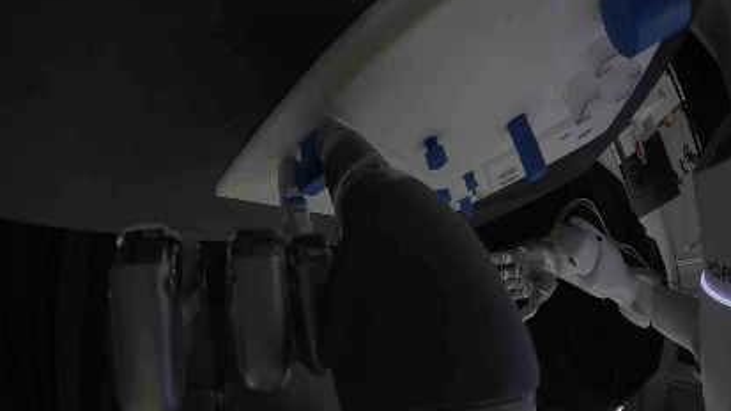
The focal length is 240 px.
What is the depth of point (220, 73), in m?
0.091
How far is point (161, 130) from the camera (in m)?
0.104
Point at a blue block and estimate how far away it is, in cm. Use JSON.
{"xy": [521, 133], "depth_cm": 13.7}
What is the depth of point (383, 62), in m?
0.084
